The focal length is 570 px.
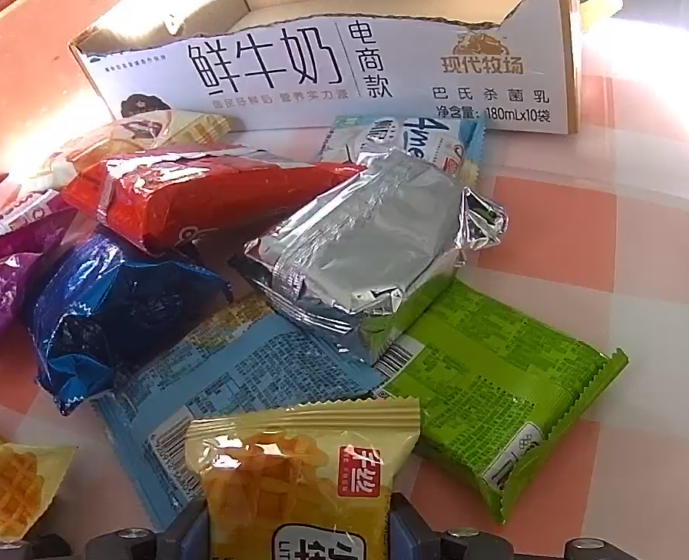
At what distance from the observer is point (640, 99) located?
28.0 centimetres

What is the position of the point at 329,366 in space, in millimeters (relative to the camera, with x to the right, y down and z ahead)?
(-5, 28, 187)

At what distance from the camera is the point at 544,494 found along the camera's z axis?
6.39 inches

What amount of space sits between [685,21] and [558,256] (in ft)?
3.788

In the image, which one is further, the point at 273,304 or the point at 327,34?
the point at 327,34

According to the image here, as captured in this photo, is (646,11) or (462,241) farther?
(646,11)

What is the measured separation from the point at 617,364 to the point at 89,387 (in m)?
0.184

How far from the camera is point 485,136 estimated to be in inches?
10.82

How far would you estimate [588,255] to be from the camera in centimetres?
21.8

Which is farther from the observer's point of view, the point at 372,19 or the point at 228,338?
the point at 372,19

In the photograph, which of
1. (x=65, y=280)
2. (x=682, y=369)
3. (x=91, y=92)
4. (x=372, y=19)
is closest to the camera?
(x=682, y=369)

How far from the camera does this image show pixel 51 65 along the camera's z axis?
0.416m

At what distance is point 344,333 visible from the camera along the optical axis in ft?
0.609

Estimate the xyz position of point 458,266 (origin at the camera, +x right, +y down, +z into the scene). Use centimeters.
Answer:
(4.1, -0.5, 20.4)

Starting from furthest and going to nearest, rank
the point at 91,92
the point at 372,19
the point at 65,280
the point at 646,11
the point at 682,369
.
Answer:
the point at 646,11
the point at 91,92
the point at 372,19
the point at 65,280
the point at 682,369

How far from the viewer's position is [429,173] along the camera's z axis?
217 mm

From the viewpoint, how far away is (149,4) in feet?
1.210

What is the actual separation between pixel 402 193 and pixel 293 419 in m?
0.106

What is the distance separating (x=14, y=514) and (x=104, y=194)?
0.419ft

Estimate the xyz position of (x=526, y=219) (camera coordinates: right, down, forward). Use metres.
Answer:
(0.077, -0.027, 0.235)

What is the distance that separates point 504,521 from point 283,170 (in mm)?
150

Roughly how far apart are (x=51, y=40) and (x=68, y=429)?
0.359m

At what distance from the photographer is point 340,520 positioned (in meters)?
0.119
